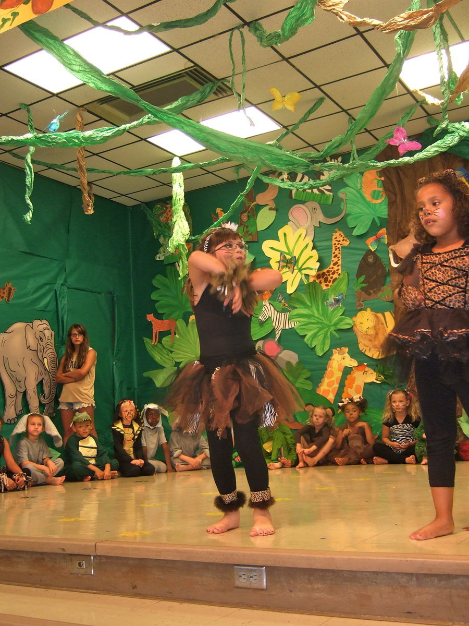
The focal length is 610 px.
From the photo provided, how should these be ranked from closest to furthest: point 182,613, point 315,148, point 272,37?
1. point 182,613
2. point 272,37
3. point 315,148

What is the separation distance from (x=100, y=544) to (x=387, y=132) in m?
4.74

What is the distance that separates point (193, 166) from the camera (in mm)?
4188

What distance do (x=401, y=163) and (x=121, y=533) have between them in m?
2.75

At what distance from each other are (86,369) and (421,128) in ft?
12.8

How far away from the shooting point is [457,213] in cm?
194

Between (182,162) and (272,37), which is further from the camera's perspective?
(182,162)

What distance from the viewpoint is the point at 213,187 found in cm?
677

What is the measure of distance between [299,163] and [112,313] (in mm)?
4108

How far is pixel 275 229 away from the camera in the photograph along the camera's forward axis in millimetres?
6312

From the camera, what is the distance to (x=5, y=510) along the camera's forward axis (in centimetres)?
339

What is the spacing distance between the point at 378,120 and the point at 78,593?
4639 mm

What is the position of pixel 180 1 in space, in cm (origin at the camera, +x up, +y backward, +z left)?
(191, -373, 33)

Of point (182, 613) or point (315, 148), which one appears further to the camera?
point (315, 148)

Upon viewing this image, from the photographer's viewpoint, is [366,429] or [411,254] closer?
[411,254]

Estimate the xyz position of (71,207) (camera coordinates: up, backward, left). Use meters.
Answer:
(1.11, -6.45, 1.73)

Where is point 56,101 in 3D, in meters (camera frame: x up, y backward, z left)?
(1.65, -4.76, 1.40)

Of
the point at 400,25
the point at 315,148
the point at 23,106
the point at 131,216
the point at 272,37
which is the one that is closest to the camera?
the point at 400,25

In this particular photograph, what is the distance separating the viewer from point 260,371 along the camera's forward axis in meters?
2.33

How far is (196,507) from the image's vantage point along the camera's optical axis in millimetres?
3021

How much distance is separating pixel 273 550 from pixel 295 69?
3.73 meters

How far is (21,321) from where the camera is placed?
19.0 ft

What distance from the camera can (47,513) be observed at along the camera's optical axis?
3.18 m
